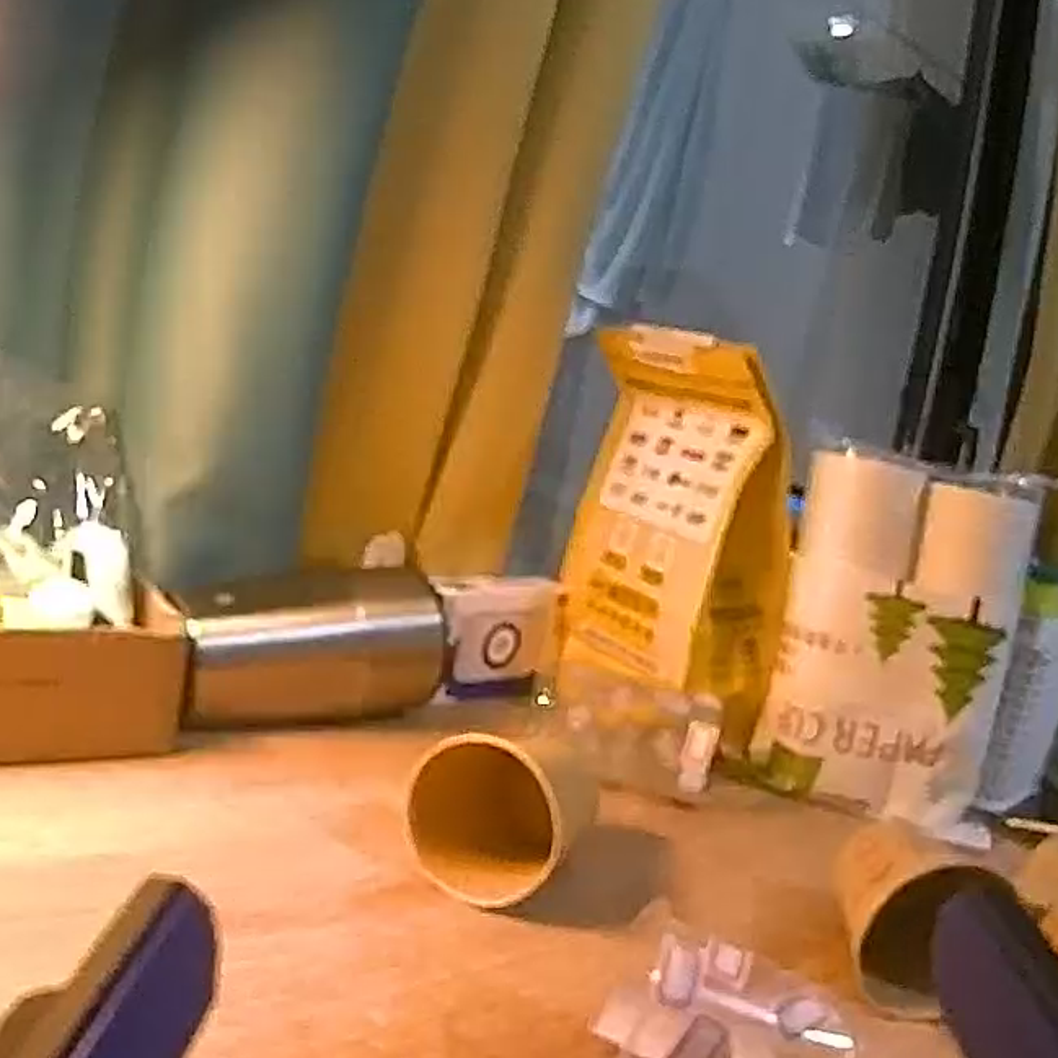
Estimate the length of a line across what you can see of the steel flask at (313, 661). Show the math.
Physical size ≈ 8.6 cm
Edges: (306, 571), (319, 723)
Size in the image = sqrt((319 - 306)^2 + (723 - 571)^2) = 153 px
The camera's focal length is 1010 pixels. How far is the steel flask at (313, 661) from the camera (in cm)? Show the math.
Depth = focal length * physical size / size in the image = 1010 * 8.6 / 153 = 56.8 cm
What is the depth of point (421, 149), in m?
0.498
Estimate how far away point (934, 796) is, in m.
0.586
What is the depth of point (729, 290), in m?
1.756
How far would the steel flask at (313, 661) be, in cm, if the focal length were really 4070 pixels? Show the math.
Depth = focal length * physical size / size in the image = 4070 * 8.6 / 153 = 228.8 cm
